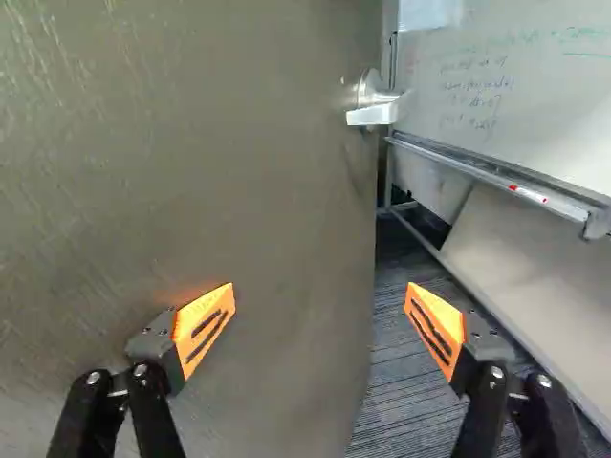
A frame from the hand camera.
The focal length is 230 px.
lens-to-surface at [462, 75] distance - 36.1 inches
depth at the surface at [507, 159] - 31.0 inches
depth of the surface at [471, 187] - 50.9 inches
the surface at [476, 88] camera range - 33.9 inches
